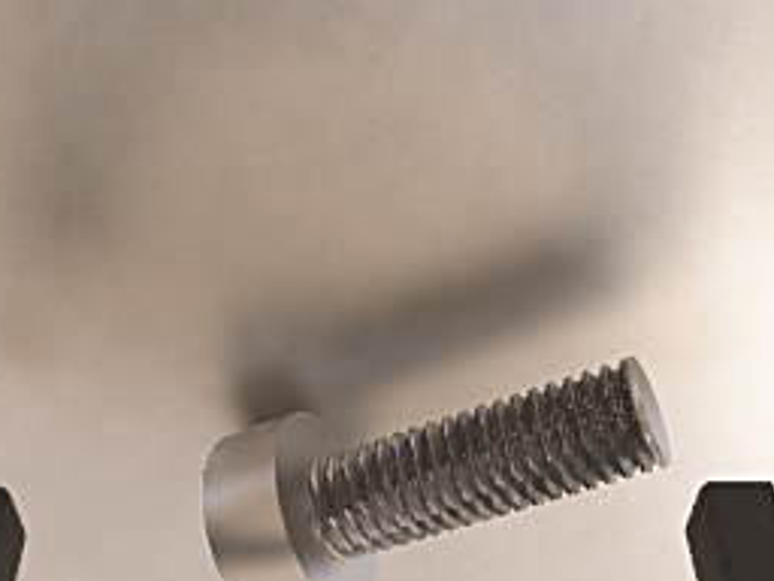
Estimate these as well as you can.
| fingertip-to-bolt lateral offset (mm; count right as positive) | 6 |
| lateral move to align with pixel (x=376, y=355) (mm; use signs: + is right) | 3 |
